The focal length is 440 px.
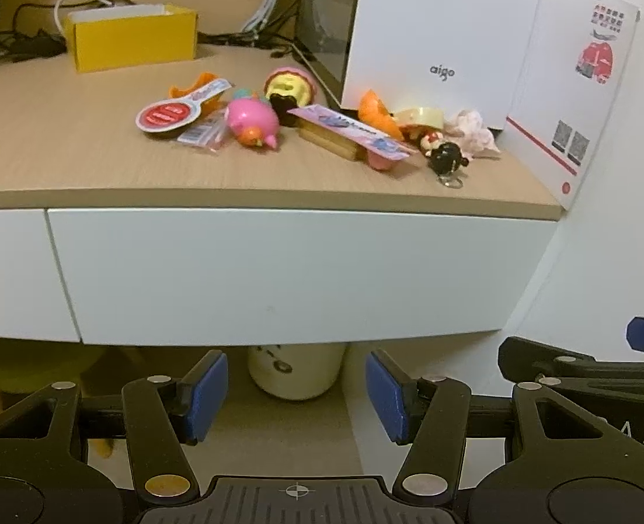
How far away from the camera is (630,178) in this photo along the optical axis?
0.27m

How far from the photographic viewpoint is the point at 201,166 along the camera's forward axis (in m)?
0.28

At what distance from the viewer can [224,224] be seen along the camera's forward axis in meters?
0.29

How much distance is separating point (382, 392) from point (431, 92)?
1.032 feet

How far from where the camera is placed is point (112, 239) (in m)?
0.28

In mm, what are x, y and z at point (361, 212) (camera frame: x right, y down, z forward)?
(28, -35, 305)

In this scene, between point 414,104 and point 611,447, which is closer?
point 611,447

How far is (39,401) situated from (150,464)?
3.4cm

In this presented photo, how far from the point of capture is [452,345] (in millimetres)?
523

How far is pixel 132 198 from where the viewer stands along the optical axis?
26.1cm

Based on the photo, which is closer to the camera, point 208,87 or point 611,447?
point 611,447

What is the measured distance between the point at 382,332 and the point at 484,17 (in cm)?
30.1

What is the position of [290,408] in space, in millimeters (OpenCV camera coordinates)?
(-61, 296, 840)

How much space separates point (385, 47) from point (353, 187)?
13.0 cm

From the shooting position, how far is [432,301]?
38.3cm

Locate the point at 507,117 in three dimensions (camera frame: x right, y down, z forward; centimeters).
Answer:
(18.3, -14.0, 37.9)

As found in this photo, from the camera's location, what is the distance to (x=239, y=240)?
300 millimetres

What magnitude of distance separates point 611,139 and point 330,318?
0.28m

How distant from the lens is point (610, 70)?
0.851ft

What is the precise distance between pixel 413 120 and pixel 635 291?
0.23 m
